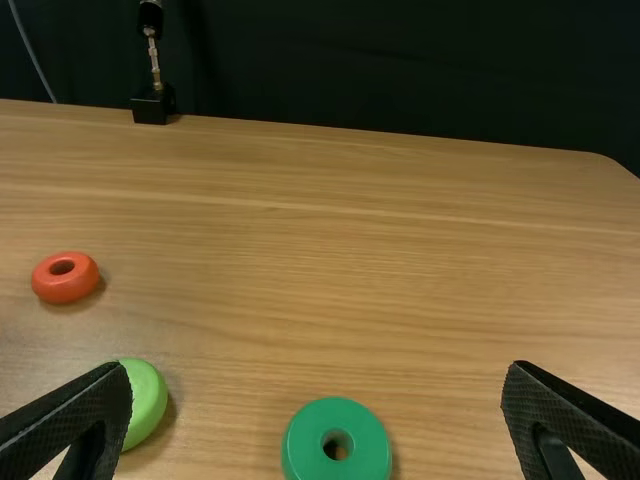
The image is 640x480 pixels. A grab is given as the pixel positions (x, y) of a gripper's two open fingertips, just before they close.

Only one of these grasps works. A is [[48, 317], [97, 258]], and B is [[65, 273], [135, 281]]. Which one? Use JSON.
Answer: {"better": "A", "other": "finger_hits_object"}

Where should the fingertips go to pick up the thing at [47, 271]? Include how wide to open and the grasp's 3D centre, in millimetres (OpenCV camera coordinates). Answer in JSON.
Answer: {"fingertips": [[18, 302], [113, 269]], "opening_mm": 65, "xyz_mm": [-186, 33, 293]}

